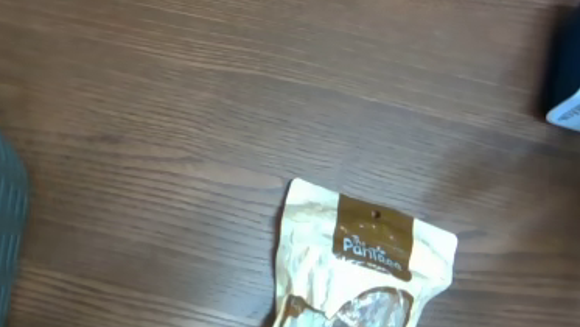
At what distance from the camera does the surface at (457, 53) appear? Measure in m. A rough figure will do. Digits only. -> 0.50
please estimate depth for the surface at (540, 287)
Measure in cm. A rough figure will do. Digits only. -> 47
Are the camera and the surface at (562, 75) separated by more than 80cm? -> nope
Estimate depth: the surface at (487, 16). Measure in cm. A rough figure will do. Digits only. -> 51
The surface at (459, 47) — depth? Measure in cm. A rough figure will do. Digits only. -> 50
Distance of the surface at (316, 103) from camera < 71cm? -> yep
